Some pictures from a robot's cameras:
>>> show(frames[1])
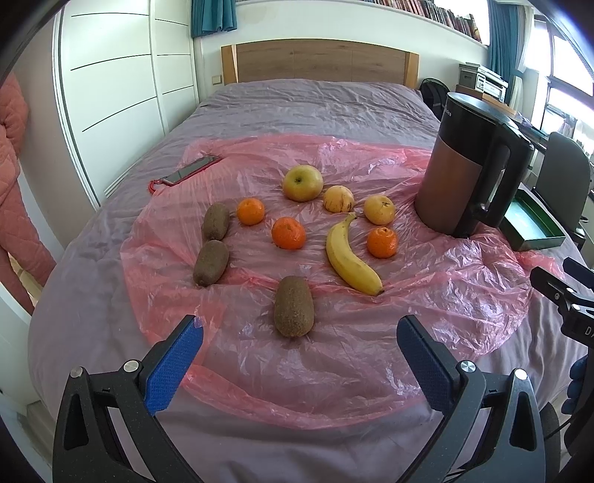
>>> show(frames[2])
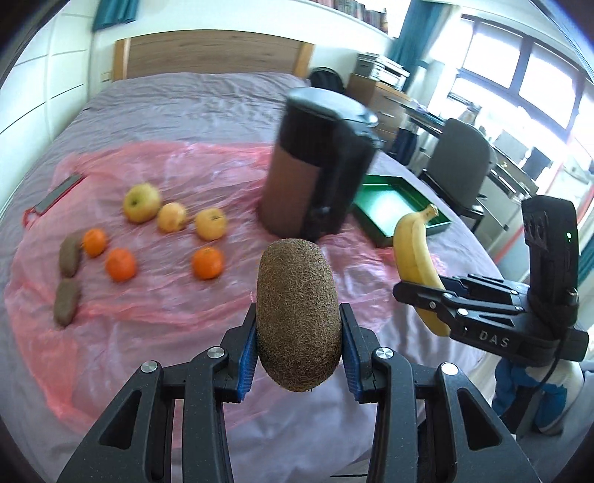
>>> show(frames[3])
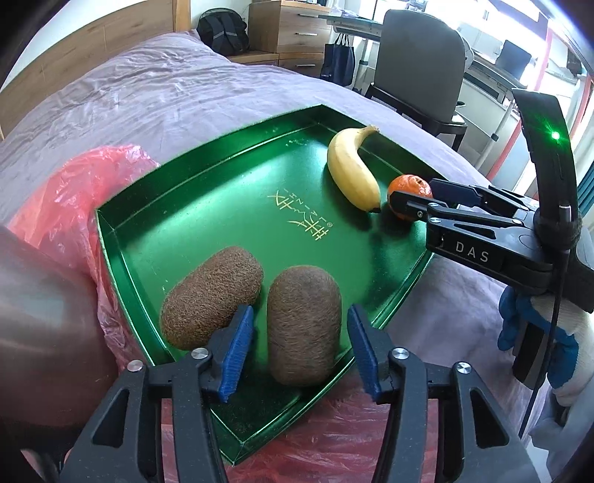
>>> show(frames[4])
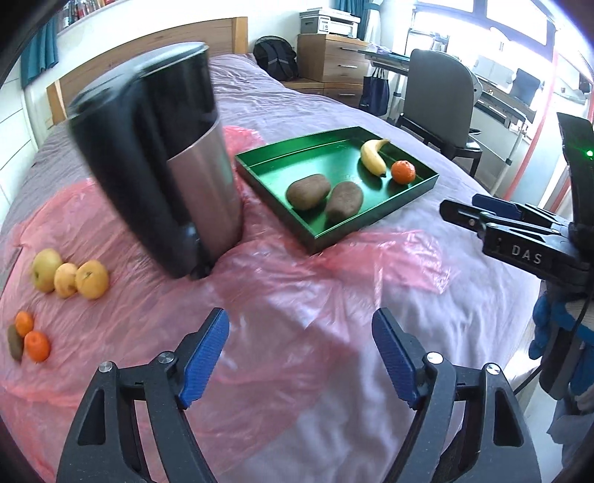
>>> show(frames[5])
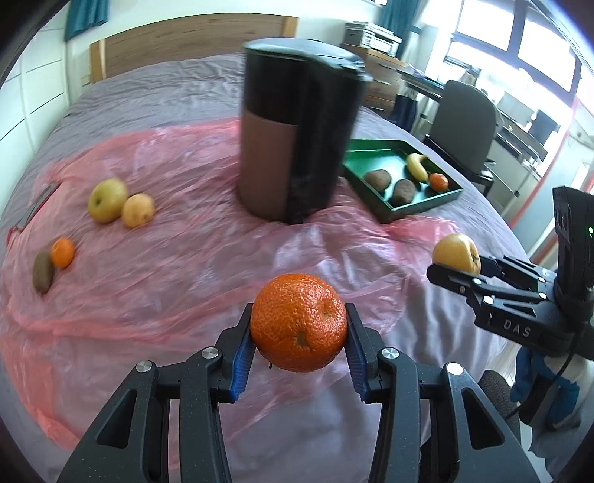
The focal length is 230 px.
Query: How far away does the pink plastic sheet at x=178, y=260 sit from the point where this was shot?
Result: About 24.0 centimeters from the camera.
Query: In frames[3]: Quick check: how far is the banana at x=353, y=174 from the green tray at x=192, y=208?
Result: I get 14.4 centimeters.
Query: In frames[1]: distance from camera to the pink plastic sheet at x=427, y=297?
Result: Depth: 23.8 centimeters.
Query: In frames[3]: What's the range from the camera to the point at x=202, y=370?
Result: Depth: 6.9 centimeters.
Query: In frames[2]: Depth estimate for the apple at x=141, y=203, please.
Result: The depth is 30.3 centimeters.
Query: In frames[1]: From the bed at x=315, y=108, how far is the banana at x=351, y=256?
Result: Approximately 93.7 centimeters.
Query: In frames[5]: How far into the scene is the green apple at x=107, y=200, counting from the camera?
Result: About 24.5 centimeters.
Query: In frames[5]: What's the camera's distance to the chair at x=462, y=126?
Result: The chair at x=462, y=126 sits about 83.0 centimeters away.
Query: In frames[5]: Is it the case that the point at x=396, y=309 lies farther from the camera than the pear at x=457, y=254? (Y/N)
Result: Y.
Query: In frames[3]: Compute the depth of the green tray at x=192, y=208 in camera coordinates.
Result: Maybe 18.6 centimeters.
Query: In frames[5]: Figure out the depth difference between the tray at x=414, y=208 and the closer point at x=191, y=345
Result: 15.5 centimeters farther.
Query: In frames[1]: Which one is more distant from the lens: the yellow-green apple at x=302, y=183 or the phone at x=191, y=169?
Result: My answer is the phone.
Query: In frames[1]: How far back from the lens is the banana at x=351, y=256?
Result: 27.5 centimeters or so.
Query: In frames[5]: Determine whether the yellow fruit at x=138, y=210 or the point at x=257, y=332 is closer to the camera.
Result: Pretty sure it's the point at x=257, y=332.
